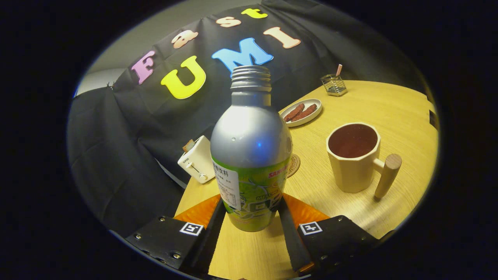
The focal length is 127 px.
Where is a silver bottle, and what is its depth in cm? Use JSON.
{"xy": [251, 140], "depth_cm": 7.3}
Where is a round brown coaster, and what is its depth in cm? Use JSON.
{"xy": [293, 165], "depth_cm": 28.4}
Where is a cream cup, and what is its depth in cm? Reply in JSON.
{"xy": [352, 161], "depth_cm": 10.5}
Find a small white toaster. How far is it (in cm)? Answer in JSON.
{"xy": [197, 160], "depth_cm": 42.3}
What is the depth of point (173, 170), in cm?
80.6
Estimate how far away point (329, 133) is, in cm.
30.6
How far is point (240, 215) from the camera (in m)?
0.106
